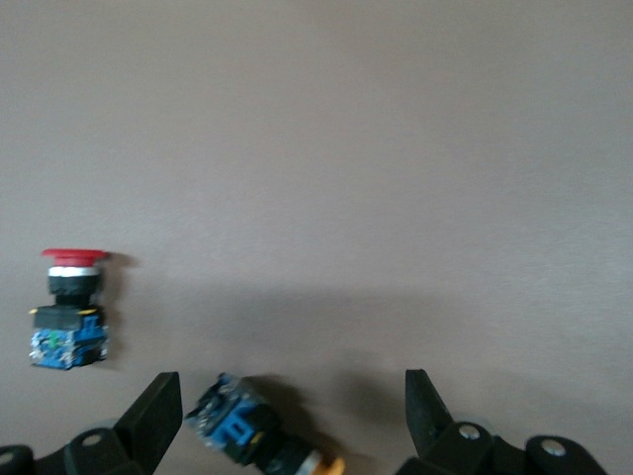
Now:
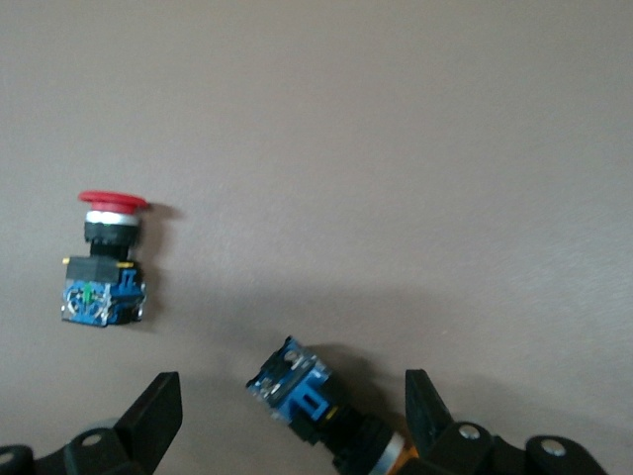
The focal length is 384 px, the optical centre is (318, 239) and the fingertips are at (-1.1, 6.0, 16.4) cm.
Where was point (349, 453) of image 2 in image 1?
[271, 471]
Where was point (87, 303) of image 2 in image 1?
[53, 348]
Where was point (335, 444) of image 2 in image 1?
[261, 464]
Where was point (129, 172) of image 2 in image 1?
[90, 226]
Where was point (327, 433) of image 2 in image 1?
[254, 455]
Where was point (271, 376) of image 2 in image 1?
[208, 408]
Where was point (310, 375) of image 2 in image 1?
[239, 405]
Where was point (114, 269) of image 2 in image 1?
[76, 317]
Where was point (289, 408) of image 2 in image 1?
[221, 435]
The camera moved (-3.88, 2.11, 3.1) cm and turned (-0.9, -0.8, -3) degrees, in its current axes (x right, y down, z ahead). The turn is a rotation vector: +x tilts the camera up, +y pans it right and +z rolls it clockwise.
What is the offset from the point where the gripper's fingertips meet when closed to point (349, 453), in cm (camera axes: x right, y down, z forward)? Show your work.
In image 1: (271, 471)
Lens distortion: small
Corrected for the turn = (271, 471) rotated by (0.9, 0.8, 3) degrees = (265, 460)
Disparity in x = 265 - 349 = -84 px
Pixels from centre = 265 - 318 = -53 px
Depth = (focal length * move right - pixels from centre * move ahead) / disparity = (384 * (-3.88) - (-53) * 3.1) / (-84) = (-1489.92 - (-164.3)) / (-84) = -1325.62 / (-84) = 15.8 cm
Right of the camera = (x - centre x) * depth / focal length = (349 - 318) * 15.8 / 384 = 1.3 cm
Down from the camera = (y - centre y) * depth / focal length = (453 - 239) * 15.8 / 384 = 8.8 cm
Offset = (right, down, depth) - fingertips = (1.3, 8.8, 15.8) - (-1.1, 6.0, 16.4) = (2.4, 2.8, -0.6) cm
Between the fingers? no
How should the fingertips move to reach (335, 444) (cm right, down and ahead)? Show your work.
In image 1: (261, 464)
Lens distortion: small
Corrected for the turn = (261, 464) rotated by (0.9, 0.8, 3) degrees = (256, 452)
Disparity in x = 256 - 335 = -79 px
Pixels from centre = 256 - 318 = -62 px
Depth = (focal length * move right - pixels from centre * move ahead) / disparity = (384 * (-3.88) - (-62) * 3.1) / (-79) = (-1489.92 - (-192.2)) / (-79) = -1297.72 / (-79) = 16.4 cm
Right of the camera = (x - centre x) * depth / focal length = (335 - 318) * 16.4 / 384 = 0.7 cm
Down from the camera = (y - centre y) * depth / focal length = (444 - 239) * 16.4 / 384 = 8.8 cm
Offset = (right, down, depth) - fingertips = (0.7, 8.8, 16.4) - (-1.1, 6.0, 16.4) = (1.8, 2.8, 0.0) cm
Between the fingers? no
